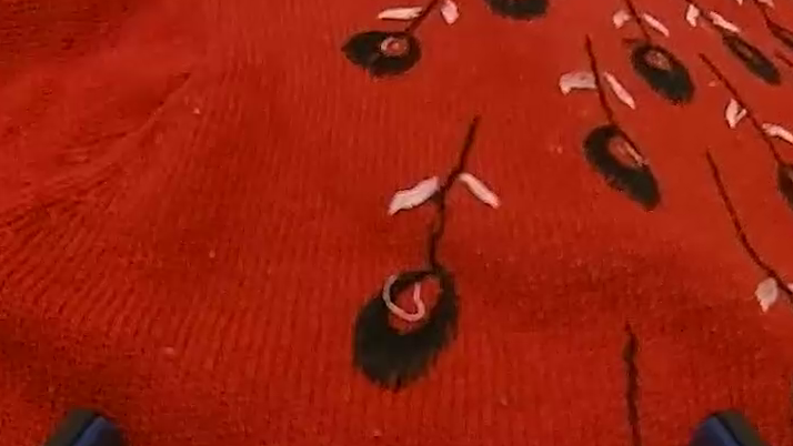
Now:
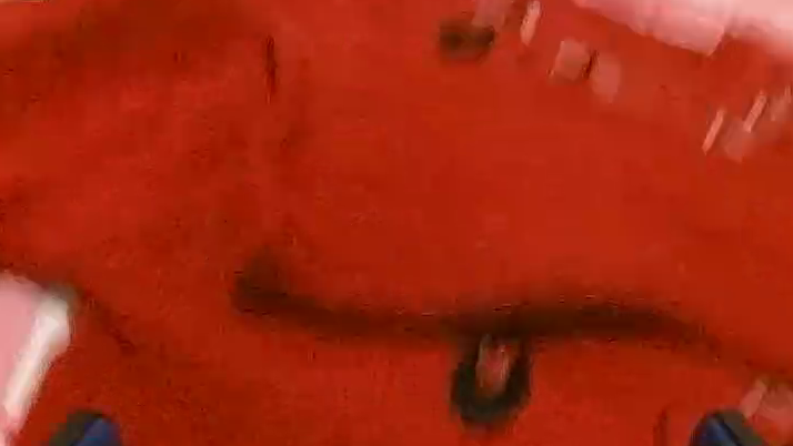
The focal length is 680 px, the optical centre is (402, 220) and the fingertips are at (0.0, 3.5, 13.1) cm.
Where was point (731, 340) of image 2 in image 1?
[731, 249]
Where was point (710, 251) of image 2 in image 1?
[694, 150]
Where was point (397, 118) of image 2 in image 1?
[305, 51]
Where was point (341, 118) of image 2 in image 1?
[253, 65]
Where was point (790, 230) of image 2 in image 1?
[785, 111]
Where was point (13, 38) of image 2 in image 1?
out of view
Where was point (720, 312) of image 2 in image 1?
[714, 219]
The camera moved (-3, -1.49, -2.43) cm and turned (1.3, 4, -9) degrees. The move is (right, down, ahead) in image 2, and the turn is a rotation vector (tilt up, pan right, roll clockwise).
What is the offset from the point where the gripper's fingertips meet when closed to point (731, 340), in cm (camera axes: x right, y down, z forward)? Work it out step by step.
Same point in image 1: (731, 249)
Lens distortion: too large to triangulate
Depth ~ 16.7 cm
Right of the camera ~ 8.9 cm
Down from the camera ~ 3.2 cm
Offset = (right, down, depth) - fingertips = (8.9, 3.2, 16.7) - (0.0, 3.5, 13.1) = (8.9, -0.3, 3.6) cm
Between the fingers? no
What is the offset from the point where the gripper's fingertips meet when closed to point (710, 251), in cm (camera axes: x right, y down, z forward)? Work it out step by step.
Same point in image 1: (694, 150)
Lens distortion: too large to triangulate
Depth ~ 18.4 cm
Right of the camera ~ 9.0 cm
Down from the camera ~ 0.9 cm
Offset = (right, down, depth) - fingertips = (9.0, 0.9, 18.4) - (0.0, 3.5, 13.1) = (9.0, -2.6, 5.3) cm
Between the fingers? no
